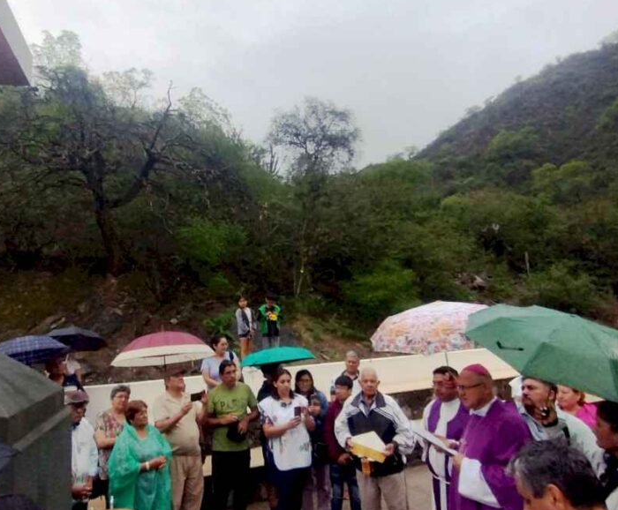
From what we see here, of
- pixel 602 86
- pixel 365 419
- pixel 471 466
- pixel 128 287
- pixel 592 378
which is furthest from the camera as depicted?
pixel 602 86

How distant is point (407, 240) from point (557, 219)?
1189cm

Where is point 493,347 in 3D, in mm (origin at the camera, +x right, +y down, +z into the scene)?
(1154, 583, 3573)

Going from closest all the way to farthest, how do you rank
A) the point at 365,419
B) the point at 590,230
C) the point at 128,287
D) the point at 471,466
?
the point at 471,466 < the point at 365,419 < the point at 128,287 < the point at 590,230

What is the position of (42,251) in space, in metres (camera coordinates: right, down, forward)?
(-8.97, -0.10, 17.35)

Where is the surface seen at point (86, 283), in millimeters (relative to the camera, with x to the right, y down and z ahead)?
(-7205, 928, 16780)

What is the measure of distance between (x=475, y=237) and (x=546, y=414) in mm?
26256

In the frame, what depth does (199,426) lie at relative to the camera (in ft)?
18.3

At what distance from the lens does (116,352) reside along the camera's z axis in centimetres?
1407

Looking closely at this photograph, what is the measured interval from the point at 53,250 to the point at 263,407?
1464 cm

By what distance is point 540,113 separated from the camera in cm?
7064

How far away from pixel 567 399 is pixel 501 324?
4.82 feet

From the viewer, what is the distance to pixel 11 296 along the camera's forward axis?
53.2 feet

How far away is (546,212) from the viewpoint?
99.4ft

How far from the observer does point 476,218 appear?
30.5 metres

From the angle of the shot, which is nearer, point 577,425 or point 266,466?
point 577,425

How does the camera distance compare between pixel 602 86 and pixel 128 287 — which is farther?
pixel 602 86

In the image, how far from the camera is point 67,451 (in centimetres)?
385

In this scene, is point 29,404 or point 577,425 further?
point 577,425

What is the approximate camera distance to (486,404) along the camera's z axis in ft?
11.9

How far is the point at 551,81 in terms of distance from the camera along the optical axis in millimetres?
81477

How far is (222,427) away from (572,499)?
3830 mm

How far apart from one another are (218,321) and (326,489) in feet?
34.5
